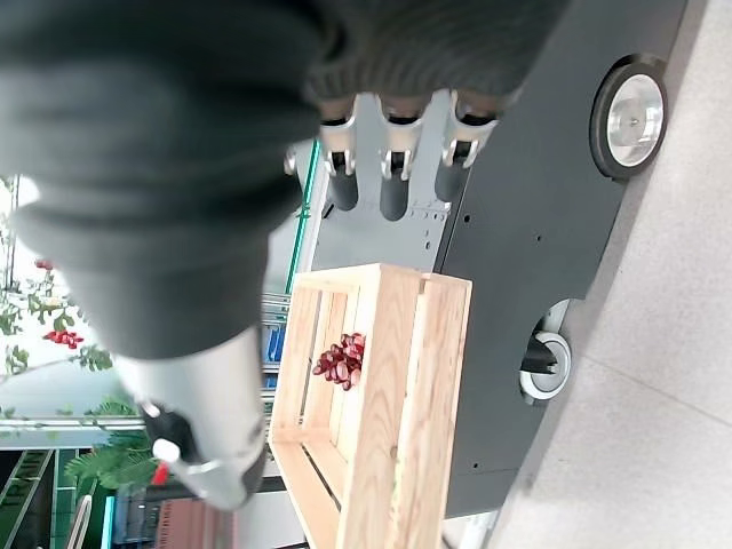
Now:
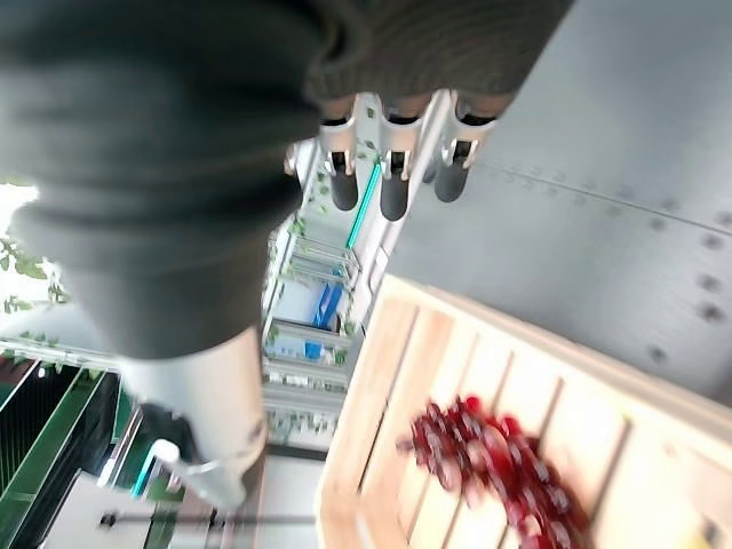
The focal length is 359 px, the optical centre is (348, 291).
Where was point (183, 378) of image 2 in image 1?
on the gripper
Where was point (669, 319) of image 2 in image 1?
[414, 261]
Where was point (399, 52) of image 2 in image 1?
on the gripper
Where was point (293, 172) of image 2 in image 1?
on the gripper
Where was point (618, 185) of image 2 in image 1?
hidden
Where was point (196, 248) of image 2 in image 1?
on the gripper
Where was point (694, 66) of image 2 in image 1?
hidden
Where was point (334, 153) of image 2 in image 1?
on the gripper
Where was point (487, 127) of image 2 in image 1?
on the gripper
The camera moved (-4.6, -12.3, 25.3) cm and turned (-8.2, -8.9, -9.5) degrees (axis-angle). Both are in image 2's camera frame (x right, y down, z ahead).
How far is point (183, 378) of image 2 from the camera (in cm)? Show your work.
Same point in image 1: it moves with the camera, so can't triangulate
Depth ≈ 7.2 cm
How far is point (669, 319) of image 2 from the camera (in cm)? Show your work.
Same point in image 1: (414, 261)
Lens distortion: small
Corrected for the turn = (414, 261) rotated by (8.2, 8.9, 9.5) degrees = (485, 223)
Shift in x = 485 − 669 = -184 px
Pixels from centre = 485 − 348 = 137 px
Depth = (focal length × move right − pixels from centre × move ahead) / shift = (359 × (-4.6) − 137 × 25.3) / (-184) = (-1651.4 − 3466.1) / (-184) = -5117.5 / (-184) = 27.8 cm
